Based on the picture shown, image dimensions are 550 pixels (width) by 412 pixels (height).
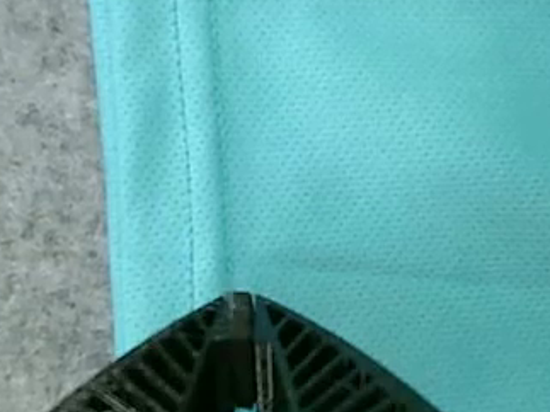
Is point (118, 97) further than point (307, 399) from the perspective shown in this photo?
Yes

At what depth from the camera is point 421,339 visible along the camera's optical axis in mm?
143

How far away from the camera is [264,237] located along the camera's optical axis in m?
0.147

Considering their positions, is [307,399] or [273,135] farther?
[273,135]

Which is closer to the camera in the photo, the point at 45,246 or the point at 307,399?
the point at 307,399

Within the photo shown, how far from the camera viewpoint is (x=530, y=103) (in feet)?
0.494

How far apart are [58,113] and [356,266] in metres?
0.065

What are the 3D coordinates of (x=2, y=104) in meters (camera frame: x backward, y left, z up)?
(-0.152, 0.053, 0.020)

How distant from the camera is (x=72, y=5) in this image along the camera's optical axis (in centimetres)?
15.3

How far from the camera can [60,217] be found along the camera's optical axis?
0.151 m

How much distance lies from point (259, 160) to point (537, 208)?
5.3 centimetres

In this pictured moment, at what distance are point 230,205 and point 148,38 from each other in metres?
0.036

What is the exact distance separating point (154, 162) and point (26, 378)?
0.048m

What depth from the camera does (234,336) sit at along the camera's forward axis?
117mm

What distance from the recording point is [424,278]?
14.5 cm

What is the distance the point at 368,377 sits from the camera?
10.5 cm

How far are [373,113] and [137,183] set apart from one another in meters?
0.047

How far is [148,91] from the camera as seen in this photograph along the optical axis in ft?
0.486

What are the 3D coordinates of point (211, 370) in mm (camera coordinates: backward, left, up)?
(-114, 9, -24)

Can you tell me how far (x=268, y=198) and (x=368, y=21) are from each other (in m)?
0.040

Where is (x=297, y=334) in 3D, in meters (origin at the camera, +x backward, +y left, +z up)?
(-0.119, -0.003, -0.020)
